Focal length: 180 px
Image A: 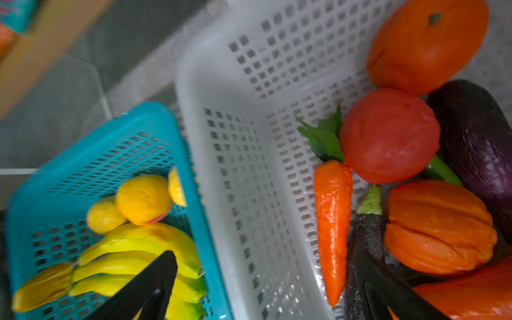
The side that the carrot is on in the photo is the right.
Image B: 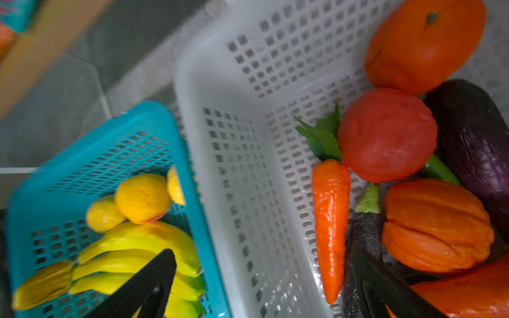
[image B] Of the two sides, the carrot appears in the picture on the right.
